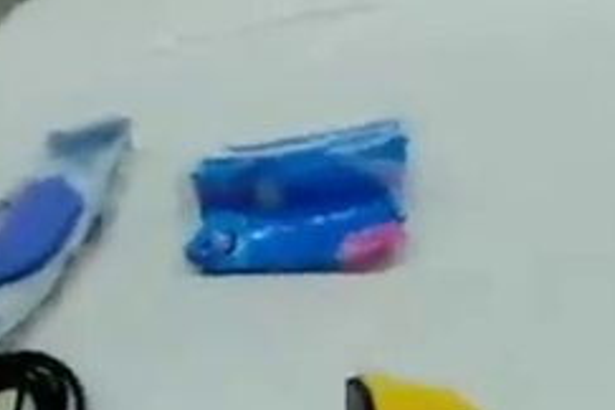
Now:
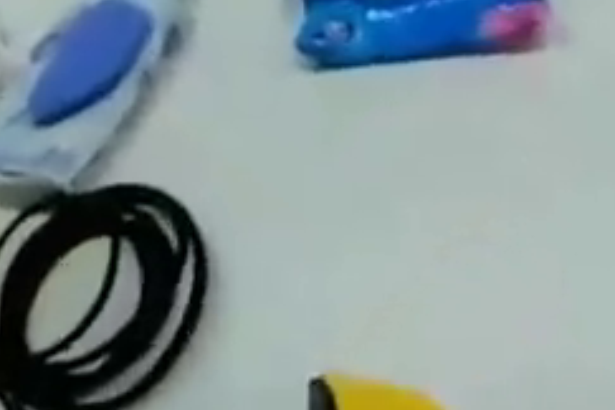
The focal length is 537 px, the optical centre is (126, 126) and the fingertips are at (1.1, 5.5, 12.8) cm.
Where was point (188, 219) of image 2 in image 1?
[76, 385]
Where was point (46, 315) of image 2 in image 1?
out of view
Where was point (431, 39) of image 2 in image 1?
[298, 256]
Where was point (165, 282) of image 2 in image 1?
out of view
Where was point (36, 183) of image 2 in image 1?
out of view
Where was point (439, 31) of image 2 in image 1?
[305, 250]
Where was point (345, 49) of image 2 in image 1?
[225, 259]
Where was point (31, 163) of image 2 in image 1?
out of view
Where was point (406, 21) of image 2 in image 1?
[279, 239]
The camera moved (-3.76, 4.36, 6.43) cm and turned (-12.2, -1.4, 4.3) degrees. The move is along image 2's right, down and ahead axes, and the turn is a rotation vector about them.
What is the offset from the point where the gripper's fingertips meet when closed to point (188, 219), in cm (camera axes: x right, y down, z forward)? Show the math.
Same point in image 1: (76, 385)
Lens distortion: noticeable, but triangulation still works here
With the camera's turn undone = (76, 385) rotated by (12.2, 1.4, -4.3) degrees = (106, 257)
Disparity in x = 106 - 188 = -82 px
Pixels from centre = 106 - 126 = -20 px
Depth = (focal length * move right - pixels from centre * move ahead) / disparity = (537 * (-3.76) - (-20) * 6.43) / (-82) = (-2019.12 - (-128.6)) / (-82) = -1890.52 / (-82) = 23.1 cm
Right of the camera = (x - centre x) * depth / focal length = (188 - 126) * 23.1 / 537 = 2.7 cm
Down from the camera = (y - centre y) * depth / focal length = (219 - 126) * 23.1 / 537 = 4.0 cm
From the fingertips = (right, down, depth) - fingertips = (2.7, 4.0, 23.1) - (1.1, 5.5, 12.8) = (1.6, -1.5, 10.3) cm
Is that point where the fingertips would close? no
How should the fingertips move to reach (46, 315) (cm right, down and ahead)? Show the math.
Same point in image 1: out of view, so can't triangulate
Depth by eye: about 23.7 cm
Right of the camera: about -3.7 cm
Down from the camera: about 8.8 cm
From the fingertips = (right, down, depth) - fingertips = (-3.7, 8.8, 23.7) - (1.1, 5.5, 12.8) = (-4.8, 3.3, 10.9) cm
Is that point where the fingertips would close? no
